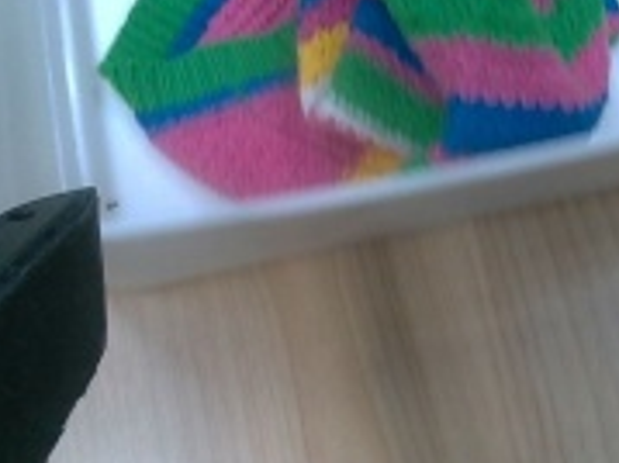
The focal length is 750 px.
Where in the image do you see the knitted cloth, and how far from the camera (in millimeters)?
(399,8), 176 millimeters

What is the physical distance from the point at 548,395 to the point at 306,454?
0.238 feet

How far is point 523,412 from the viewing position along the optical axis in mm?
219

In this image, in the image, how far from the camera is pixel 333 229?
199 millimetres

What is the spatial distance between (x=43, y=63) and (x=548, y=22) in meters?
0.160

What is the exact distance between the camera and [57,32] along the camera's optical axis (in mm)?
253

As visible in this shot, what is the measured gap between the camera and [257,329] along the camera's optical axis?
0.228 meters

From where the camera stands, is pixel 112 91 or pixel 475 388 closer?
pixel 475 388

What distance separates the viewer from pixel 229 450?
220 mm

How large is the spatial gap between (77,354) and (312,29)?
0.152 metres

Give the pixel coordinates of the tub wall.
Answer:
(416, 215)

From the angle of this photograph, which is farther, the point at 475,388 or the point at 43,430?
the point at 475,388

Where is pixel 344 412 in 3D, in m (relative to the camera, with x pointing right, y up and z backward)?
(0.010, -0.053, -0.221)

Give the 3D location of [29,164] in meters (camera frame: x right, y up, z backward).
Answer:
(-0.083, 0.020, -0.223)

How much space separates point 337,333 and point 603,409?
80 millimetres

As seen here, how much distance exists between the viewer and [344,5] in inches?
8.42

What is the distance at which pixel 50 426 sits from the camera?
8.4 centimetres

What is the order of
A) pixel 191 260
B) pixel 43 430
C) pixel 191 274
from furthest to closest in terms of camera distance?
pixel 191 274 → pixel 191 260 → pixel 43 430

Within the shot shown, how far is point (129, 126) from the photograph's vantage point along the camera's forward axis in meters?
0.245
